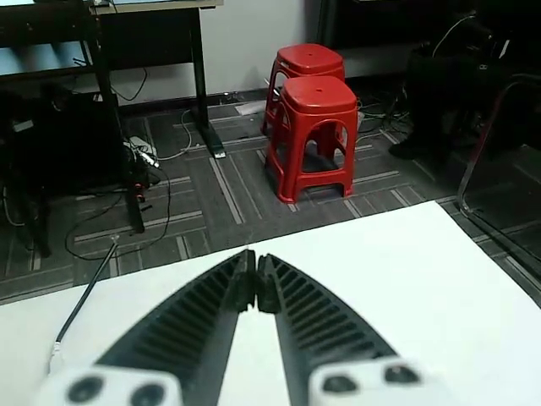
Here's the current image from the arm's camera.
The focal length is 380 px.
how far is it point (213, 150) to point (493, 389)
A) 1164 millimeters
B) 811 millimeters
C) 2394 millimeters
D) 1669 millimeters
D)

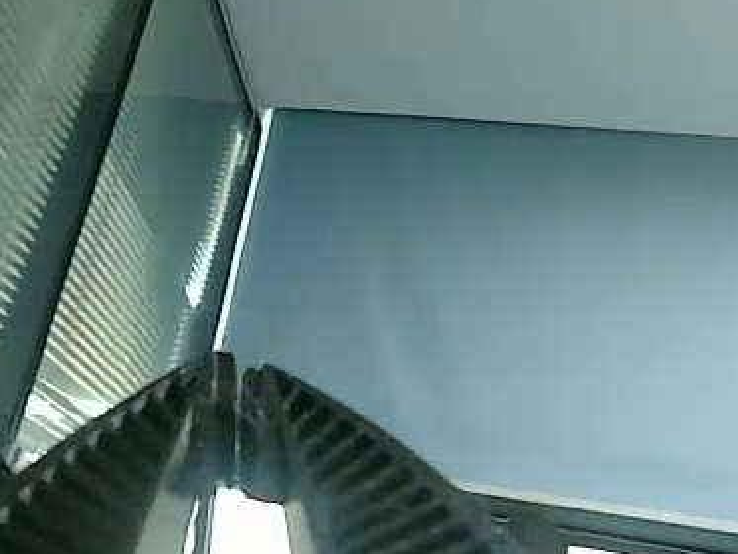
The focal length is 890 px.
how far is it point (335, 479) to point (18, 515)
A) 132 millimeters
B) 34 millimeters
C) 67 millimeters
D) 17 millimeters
B)

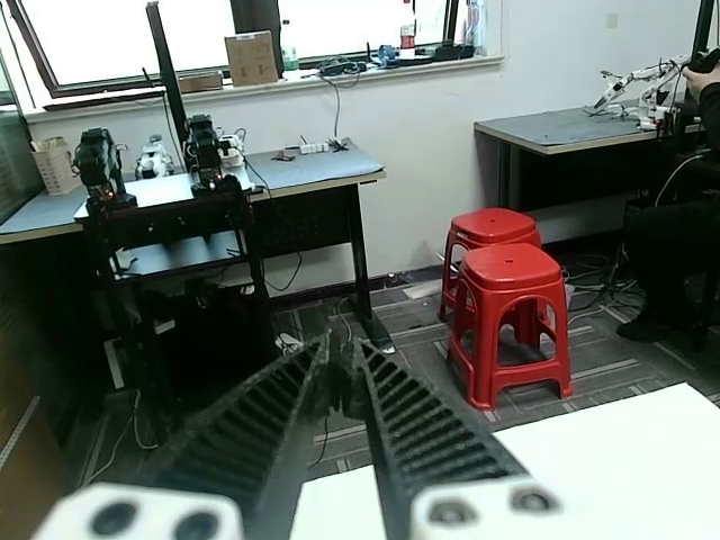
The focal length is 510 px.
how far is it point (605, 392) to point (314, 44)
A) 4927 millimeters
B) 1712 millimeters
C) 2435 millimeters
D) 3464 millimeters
B)

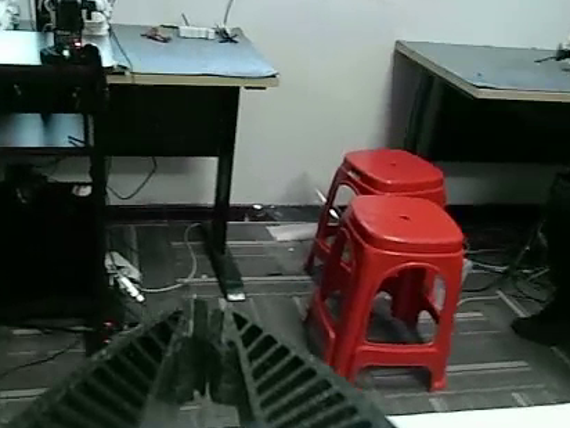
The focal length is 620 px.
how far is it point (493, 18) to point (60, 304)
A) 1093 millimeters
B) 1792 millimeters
B)

